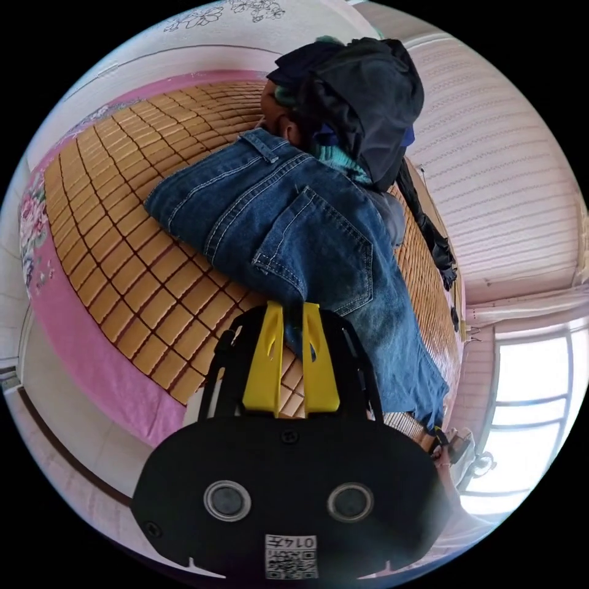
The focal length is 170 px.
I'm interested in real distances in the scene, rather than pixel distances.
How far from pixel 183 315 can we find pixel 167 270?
0.04 m

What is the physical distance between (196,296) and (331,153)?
0.24 m

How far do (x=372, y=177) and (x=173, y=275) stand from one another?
0.30 metres

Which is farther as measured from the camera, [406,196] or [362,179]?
[406,196]

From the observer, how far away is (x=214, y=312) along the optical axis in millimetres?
147

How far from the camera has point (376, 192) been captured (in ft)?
0.77

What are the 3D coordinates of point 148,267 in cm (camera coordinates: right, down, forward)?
(-13.2, -3.0, 11.9)

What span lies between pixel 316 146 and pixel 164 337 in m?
0.27

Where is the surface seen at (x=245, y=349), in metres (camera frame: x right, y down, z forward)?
(-0.026, 0.024, 0.082)

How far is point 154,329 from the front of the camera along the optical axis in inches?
4.61

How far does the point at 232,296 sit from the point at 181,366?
0.263 feet

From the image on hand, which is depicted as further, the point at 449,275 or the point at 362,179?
the point at 449,275

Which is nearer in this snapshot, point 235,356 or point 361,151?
point 235,356

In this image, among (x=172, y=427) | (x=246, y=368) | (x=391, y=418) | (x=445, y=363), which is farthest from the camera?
(x=445, y=363)

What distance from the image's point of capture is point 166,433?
10.5cm

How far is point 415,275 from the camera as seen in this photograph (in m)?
0.42

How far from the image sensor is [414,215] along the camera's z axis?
518 mm

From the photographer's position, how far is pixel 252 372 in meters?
0.07

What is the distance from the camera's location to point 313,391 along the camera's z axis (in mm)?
66

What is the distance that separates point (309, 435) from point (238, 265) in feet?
0.41

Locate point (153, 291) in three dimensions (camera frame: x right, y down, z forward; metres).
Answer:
(-0.125, -0.008, 0.120)

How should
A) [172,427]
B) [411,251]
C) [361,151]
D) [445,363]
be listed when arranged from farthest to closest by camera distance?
[445,363]
[411,251]
[361,151]
[172,427]

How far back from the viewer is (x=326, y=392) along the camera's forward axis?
0.215 feet
